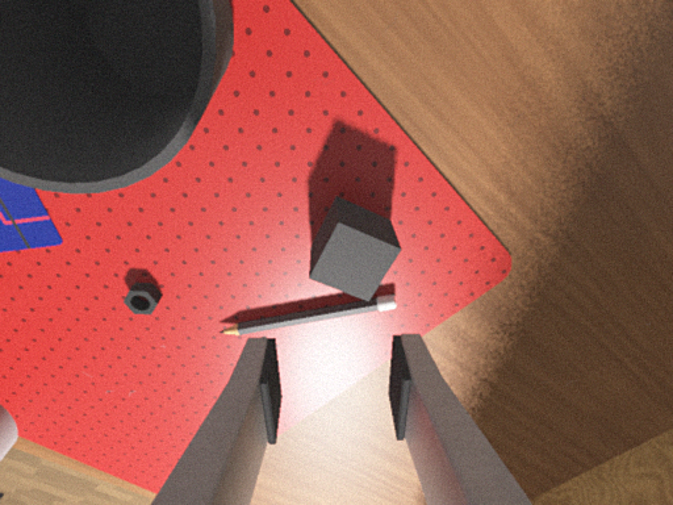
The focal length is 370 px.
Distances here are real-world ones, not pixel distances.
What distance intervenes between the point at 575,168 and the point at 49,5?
0.228 metres

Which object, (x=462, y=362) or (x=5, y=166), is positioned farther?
(x=462, y=362)

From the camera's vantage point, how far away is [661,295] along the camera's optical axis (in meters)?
0.225

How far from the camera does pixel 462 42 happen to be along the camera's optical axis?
15.6 centimetres

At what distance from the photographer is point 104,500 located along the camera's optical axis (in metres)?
1.472

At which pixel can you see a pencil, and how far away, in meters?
(313, 316), 0.214 meters

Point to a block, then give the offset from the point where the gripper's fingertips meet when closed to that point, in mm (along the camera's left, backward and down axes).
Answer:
(352, 249), offset (-8, -54, -35)

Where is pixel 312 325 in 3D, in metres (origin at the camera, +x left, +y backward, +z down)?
(0.015, -0.227, 0.045)

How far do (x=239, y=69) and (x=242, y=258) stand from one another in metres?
0.093

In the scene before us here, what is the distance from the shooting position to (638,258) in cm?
21.2

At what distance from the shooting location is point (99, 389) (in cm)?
24.9

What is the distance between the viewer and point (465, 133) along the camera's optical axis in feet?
0.572

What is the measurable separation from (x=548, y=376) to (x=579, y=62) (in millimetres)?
199

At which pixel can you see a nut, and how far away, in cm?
(139, 303), 21.1 cm

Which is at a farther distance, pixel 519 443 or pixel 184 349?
pixel 519 443

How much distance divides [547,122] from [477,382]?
173 millimetres

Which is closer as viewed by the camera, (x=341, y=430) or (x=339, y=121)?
(x=339, y=121)

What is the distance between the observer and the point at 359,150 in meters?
0.175

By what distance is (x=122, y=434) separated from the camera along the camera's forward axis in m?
0.273

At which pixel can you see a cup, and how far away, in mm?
[104,87], 142 mm

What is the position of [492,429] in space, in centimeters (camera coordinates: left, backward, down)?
(-11.9, -28.5, 13.6)
